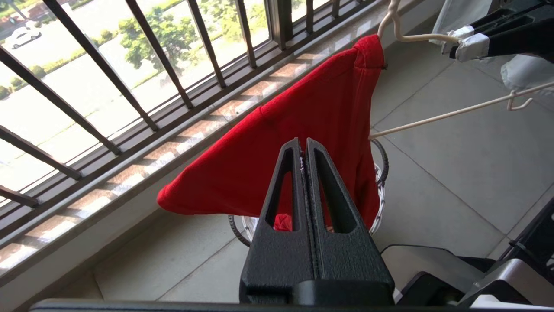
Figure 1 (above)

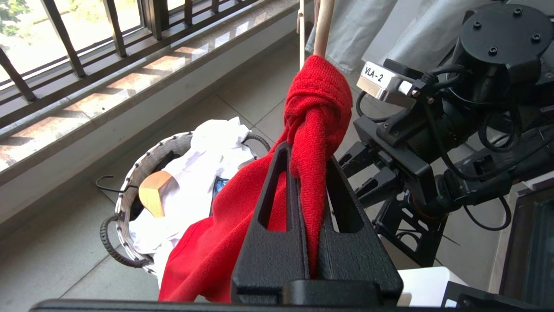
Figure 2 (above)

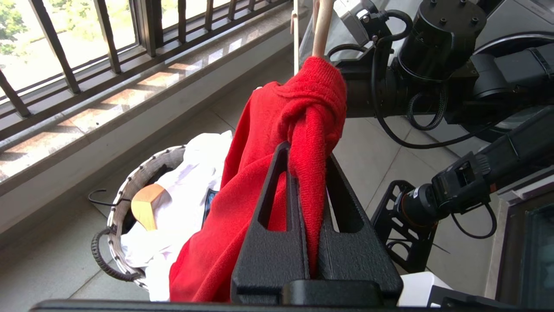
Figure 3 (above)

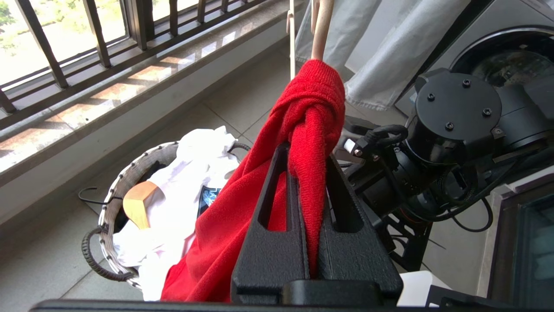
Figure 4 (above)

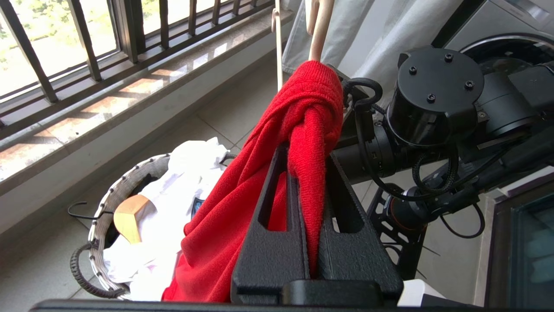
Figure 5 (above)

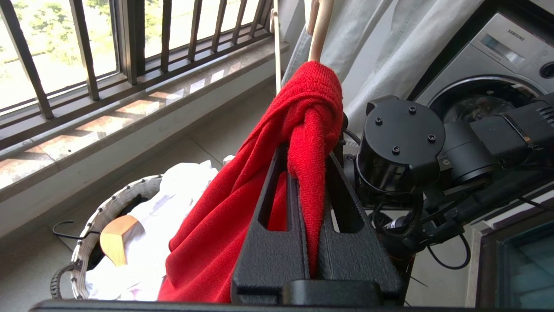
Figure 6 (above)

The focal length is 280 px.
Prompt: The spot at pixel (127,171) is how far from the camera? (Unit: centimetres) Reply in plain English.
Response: Its depth is about 106.3 cm.

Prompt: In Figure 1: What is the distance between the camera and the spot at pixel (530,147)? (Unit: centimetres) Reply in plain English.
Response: Close to 110.1 cm.

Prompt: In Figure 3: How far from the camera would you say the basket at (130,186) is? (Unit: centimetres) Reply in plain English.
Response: I'd estimate 69.3 cm.

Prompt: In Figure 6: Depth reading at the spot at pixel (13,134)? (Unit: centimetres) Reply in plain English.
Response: Roughly 69.2 cm.

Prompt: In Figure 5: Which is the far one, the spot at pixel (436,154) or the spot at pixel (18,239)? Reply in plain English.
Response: The spot at pixel (18,239), by depth.

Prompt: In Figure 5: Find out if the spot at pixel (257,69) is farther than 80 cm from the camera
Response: yes

